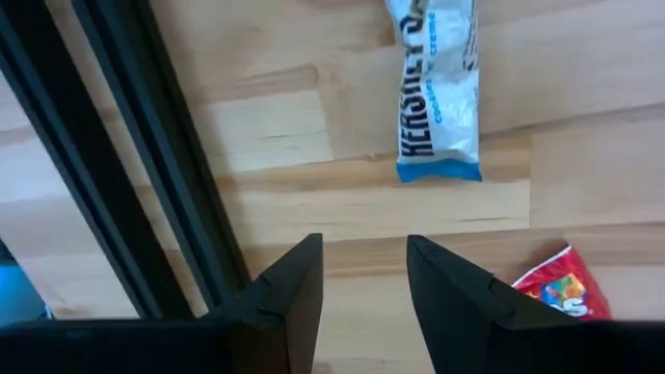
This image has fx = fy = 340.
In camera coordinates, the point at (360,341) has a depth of 20.4 cm.
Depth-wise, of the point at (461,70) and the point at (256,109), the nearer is the point at (461,70).
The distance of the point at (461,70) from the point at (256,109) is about 9.0 cm.
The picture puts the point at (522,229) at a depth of 15.2 cm.
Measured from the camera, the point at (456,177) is 14.9 cm away.
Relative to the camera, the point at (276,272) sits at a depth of 7.6 cm.
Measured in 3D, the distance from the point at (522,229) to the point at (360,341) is 11.4 cm.
